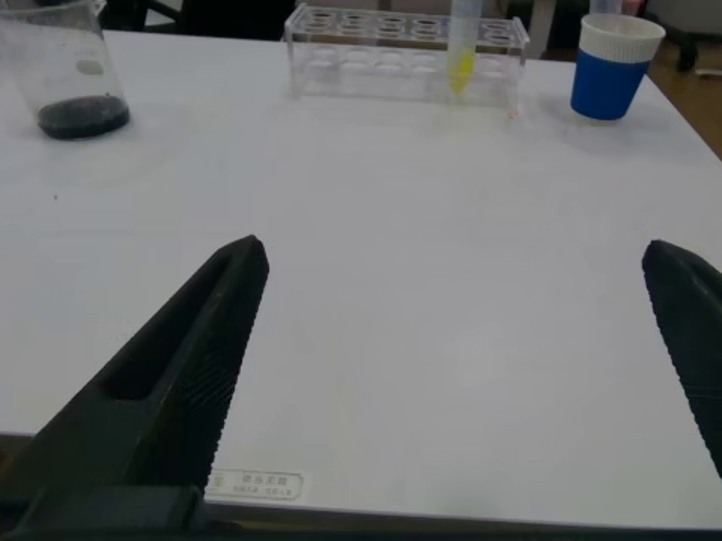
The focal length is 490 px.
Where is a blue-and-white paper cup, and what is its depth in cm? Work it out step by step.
Position in the image: (621, 38)
Endpoints: (578, 62), (645, 72)
Size in pixels = sqrt((645 - 578)**2 + (72 - 62)**2) = 68 px
Physical size ~ 6.3 cm
Distance from the camera = focal length * physical size / size in pixels = 490 * 6.3 / 68 = 45.4 cm
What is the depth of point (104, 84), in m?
0.414
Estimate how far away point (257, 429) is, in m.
0.238
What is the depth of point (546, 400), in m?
0.261
